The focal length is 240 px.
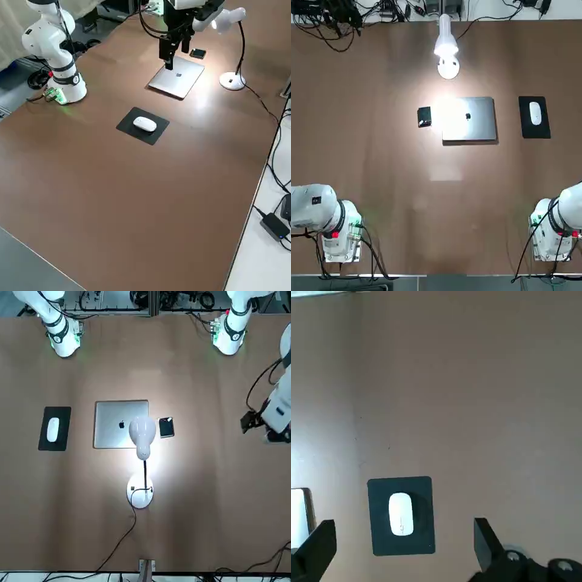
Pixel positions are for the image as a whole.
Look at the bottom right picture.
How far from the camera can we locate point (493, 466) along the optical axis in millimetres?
598

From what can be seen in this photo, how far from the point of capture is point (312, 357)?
0.55 meters

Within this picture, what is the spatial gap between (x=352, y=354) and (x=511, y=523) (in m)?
0.58

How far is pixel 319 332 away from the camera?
1.803 ft

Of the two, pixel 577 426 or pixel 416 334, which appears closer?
pixel 416 334

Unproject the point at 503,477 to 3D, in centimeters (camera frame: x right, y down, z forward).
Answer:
(16.7, 10.3, 60.2)

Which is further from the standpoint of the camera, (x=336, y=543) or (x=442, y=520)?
(x=442, y=520)

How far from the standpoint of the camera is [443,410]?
1.904 feet

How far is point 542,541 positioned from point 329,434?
609 mm

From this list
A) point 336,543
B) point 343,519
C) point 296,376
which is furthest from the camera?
point 343,519

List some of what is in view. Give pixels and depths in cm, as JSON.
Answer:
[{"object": "mouse", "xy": [401, 515], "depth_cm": 57.5}]

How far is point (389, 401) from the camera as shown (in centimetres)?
57.2

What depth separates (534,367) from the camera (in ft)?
1.91

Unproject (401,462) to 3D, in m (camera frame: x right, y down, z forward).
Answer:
(-0.088, 0.065, 0.587)

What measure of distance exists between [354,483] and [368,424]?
156 mm

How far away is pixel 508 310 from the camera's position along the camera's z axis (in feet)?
1.86

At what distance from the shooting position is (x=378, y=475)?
0.59 m

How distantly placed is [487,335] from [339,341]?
35.7cm
